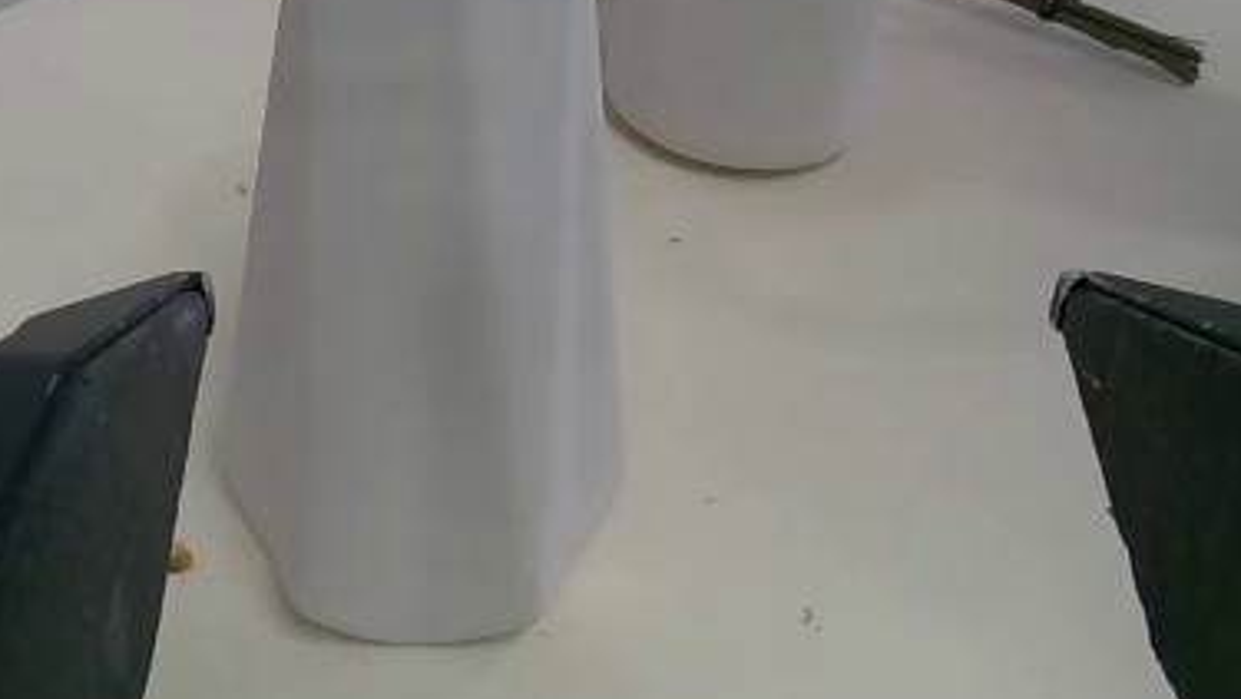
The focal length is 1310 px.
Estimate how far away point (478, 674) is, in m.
0.246
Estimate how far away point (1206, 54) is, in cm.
44.3
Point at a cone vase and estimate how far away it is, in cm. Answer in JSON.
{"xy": [438, 236], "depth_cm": 19.5}
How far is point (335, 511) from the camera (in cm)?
22.8
